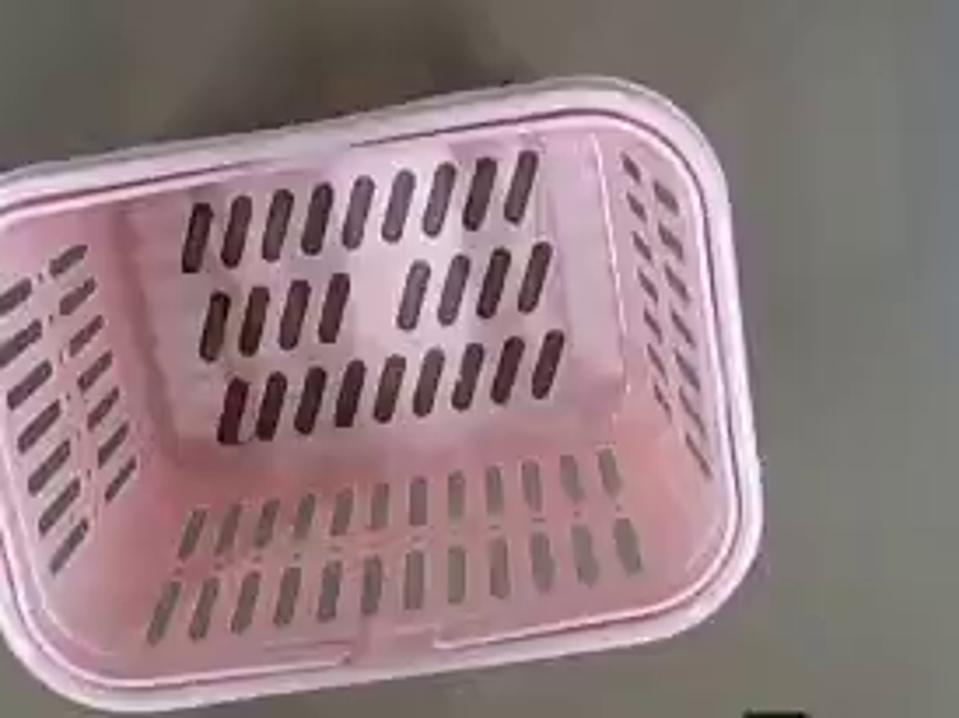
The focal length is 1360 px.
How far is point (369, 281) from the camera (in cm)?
61.1
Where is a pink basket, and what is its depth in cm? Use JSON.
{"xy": [351, 401], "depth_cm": 62.4}
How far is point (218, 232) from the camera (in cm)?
60.7
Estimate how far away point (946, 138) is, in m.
0.586
